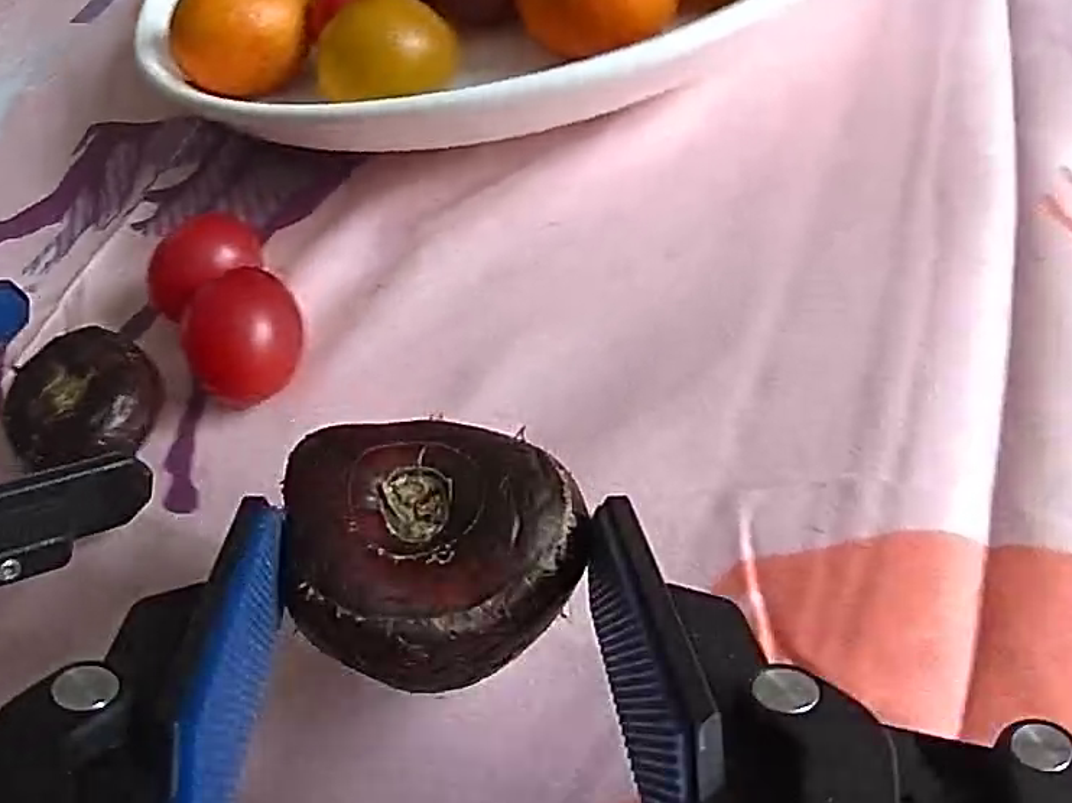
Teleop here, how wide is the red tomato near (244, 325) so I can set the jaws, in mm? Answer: 28
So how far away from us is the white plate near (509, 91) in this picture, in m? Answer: 0.196
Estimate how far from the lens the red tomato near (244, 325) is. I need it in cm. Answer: 19.3
